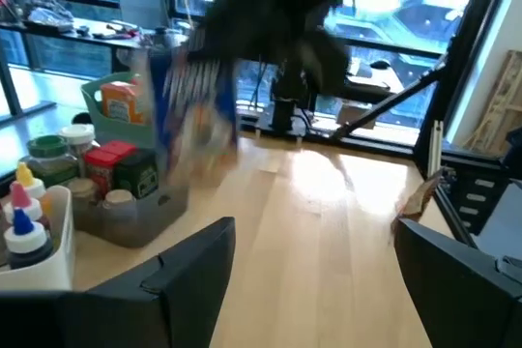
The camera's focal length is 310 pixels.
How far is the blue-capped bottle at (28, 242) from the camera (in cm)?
28.1
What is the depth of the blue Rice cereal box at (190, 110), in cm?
26.1
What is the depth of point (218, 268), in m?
0.088
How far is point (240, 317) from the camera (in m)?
0.348
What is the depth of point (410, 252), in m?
0.094
